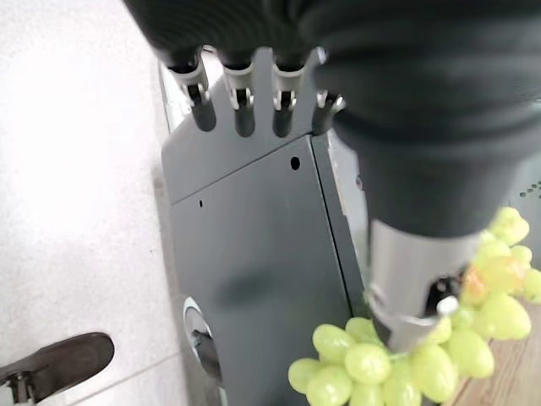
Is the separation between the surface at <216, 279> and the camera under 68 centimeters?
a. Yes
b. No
a
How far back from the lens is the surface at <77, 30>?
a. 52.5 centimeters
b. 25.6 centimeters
a
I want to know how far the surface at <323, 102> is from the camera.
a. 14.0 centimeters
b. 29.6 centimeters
a
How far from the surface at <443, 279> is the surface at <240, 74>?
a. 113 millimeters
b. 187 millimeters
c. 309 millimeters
a
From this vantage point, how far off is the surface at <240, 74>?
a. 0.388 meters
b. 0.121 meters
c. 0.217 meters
b
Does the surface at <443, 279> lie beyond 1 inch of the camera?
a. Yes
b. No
a
